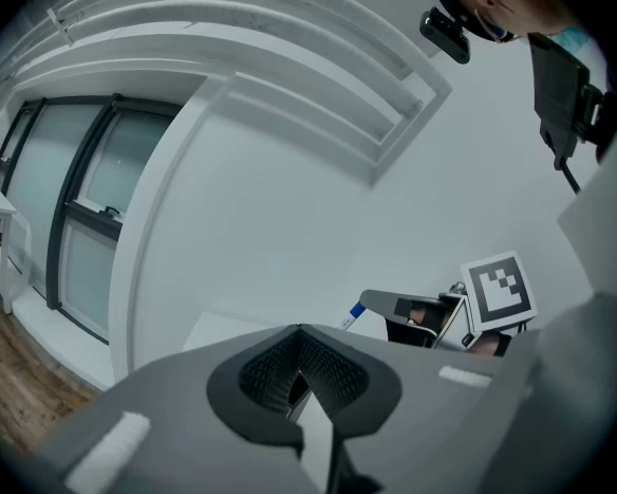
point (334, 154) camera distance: 75 centimeters
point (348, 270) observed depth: 77 centimeters
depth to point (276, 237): 64 centimeters
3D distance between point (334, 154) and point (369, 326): 81 centimeters
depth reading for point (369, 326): 57 centimeters
